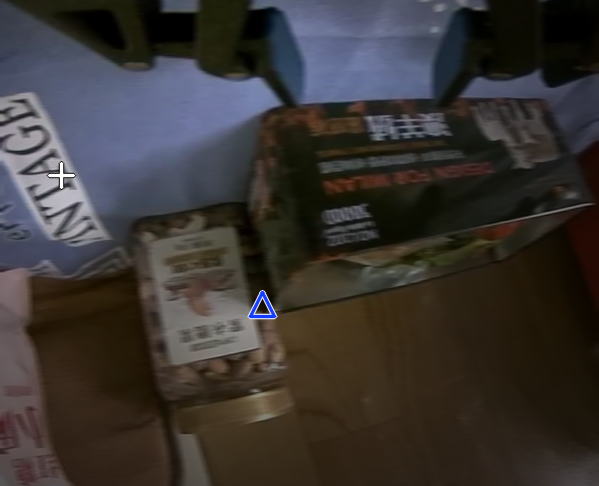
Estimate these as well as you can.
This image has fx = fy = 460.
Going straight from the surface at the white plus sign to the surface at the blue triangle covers 15.8 centimetres.
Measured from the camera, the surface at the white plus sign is 23.6 centimetres away.
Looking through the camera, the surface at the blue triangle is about 31.7 centimetres away.
